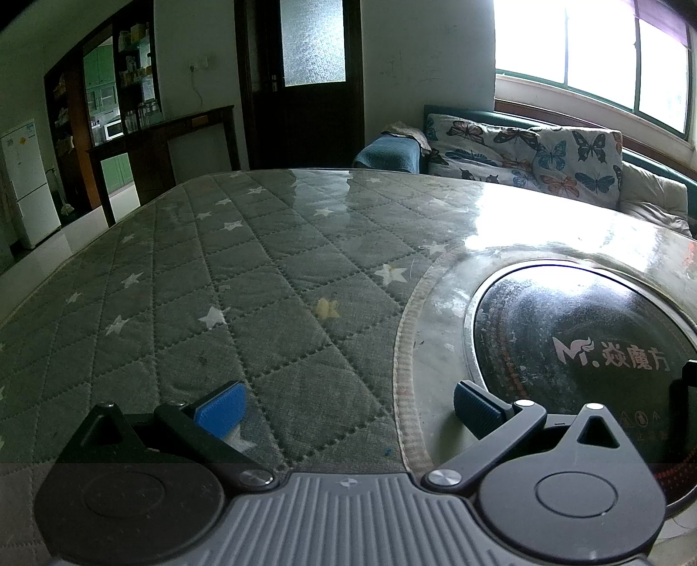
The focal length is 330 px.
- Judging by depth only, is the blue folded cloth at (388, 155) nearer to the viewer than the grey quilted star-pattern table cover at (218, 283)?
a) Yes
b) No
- b
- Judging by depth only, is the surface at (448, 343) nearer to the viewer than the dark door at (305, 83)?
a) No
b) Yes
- b
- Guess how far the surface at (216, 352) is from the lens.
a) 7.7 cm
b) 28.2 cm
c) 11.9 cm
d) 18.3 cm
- d
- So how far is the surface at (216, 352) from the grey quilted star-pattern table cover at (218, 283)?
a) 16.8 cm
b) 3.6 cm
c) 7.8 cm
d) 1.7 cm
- c
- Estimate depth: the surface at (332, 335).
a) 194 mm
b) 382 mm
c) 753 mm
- a
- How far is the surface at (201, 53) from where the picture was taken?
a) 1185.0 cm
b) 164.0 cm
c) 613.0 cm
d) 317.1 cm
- b
